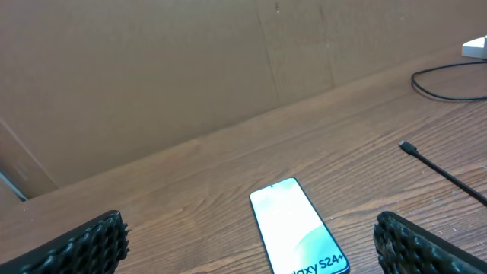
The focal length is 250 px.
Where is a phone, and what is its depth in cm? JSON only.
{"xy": [303, 250], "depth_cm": 27.2}
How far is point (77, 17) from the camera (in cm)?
51.4
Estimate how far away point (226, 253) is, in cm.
31.0
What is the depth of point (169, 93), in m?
0.608
